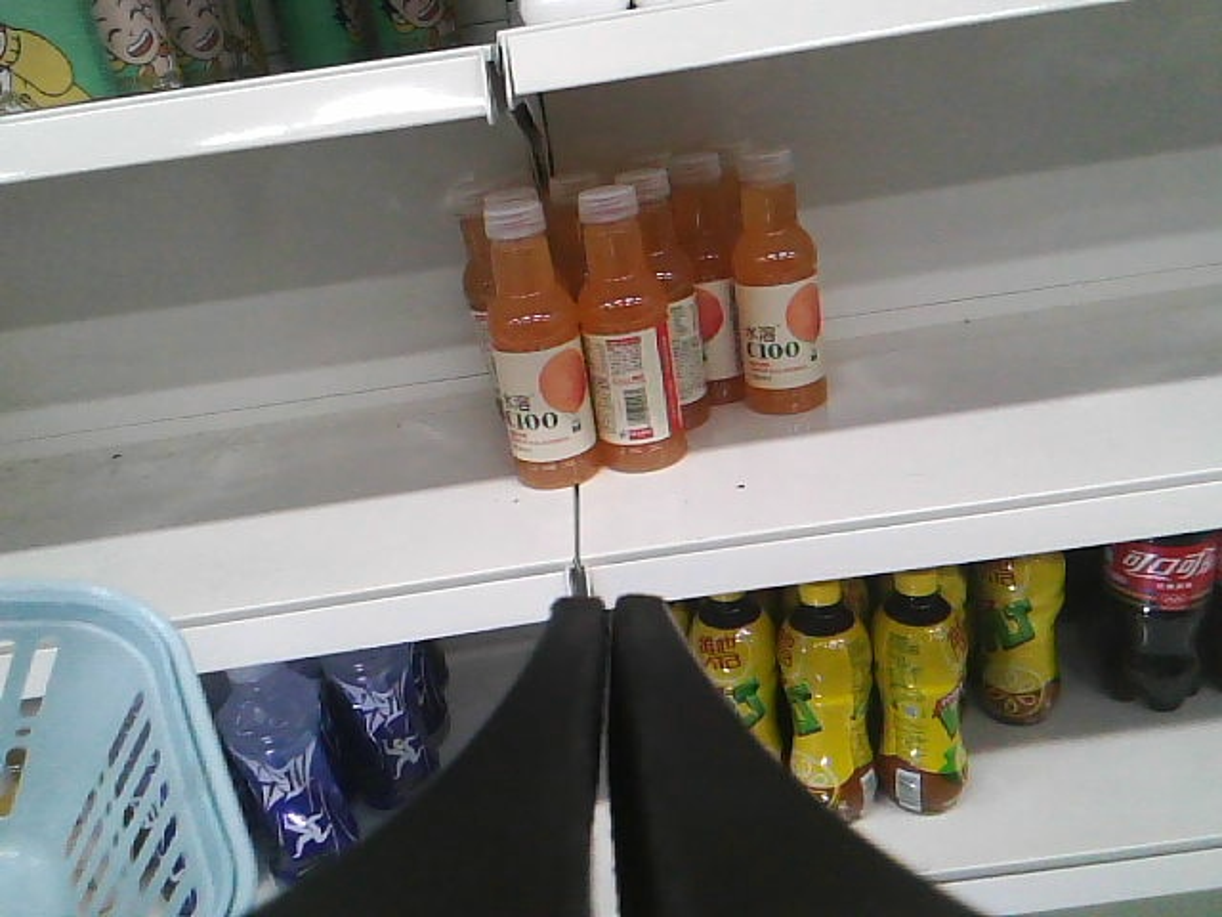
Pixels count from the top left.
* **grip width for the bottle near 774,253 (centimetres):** 6
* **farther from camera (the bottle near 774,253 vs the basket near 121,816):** bottle
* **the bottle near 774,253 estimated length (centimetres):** 20
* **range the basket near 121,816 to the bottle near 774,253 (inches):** 21
